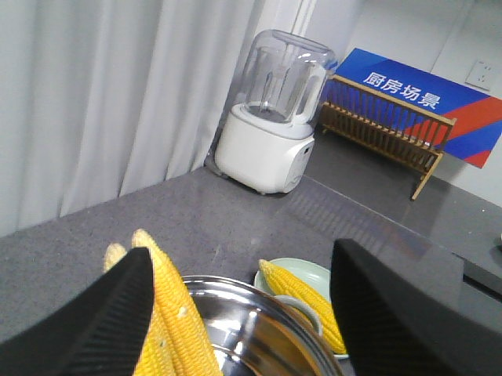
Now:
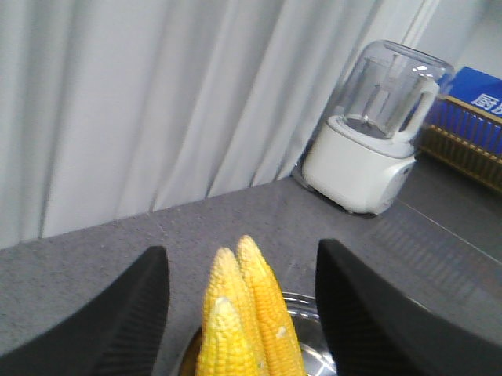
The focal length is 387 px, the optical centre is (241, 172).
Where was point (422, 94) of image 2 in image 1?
[311, 78]
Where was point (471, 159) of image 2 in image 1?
[368, 133]
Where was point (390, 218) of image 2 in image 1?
[298, 194]
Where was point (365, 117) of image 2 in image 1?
[266, 103]
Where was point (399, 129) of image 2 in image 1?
[296, 112]
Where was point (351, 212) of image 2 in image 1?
[263, 193]
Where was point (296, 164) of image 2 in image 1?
[209, 154]
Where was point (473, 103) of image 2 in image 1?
[364, 81]
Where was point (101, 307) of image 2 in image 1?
on the gripper
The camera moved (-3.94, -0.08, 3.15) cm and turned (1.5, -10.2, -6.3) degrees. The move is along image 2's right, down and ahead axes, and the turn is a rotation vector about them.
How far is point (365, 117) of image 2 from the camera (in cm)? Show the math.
Match in image 1: (266, 103)
Lens distortion: small
Corrected for the turn = (266, 103) rotated by (-1.5, 10.2, 6.3) degrees = (344, 119)
Disparity in x = 344 - 365 = -21 px
Pixels from centre = 344 - 241 = 103 px
Depth = (focal length × move right - pixels from centre × move ahead) / disparity = (387 × (-3.94) - 103 × 3.15) / (-21) = (-1524.78 - 324.45) / (-21) = -1849.23 / (-21) = 88.1 cm
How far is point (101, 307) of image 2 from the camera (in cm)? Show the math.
Match in image 1: it moves with the camera, so can't triangulate
Estimated depth ≈ 8.2 cm
